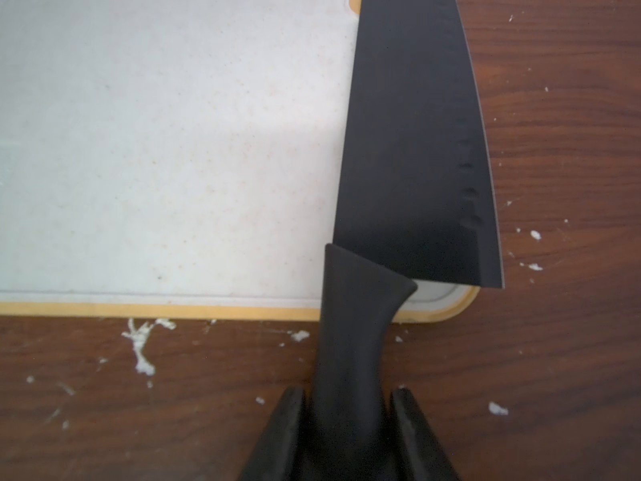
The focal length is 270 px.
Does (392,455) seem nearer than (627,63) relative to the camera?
Yes

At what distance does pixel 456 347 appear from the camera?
109 mm

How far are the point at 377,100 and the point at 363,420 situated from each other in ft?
0.408

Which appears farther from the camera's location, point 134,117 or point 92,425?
point 134,117

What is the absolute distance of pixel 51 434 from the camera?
0.102 m

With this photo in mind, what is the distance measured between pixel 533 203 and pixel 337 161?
0.101 m

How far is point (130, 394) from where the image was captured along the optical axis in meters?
0.106

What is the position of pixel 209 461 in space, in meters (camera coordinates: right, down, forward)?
(-0.039, 0.073, 0.098)

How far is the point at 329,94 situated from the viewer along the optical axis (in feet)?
0.484

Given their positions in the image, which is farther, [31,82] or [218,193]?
[31,82]

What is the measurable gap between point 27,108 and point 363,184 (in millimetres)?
176

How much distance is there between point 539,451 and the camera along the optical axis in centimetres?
9.7

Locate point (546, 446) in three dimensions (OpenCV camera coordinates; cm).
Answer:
(8.6, 7.3, 9.7)

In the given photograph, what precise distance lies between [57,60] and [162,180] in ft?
0.323

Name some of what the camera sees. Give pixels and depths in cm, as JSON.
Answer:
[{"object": "board", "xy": [130, 145], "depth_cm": 13.8}, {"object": "knife", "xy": [412, 145], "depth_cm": 12.2}]

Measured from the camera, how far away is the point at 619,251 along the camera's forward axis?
12.2cm

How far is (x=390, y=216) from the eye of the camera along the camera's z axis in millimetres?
112

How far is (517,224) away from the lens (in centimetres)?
12.7
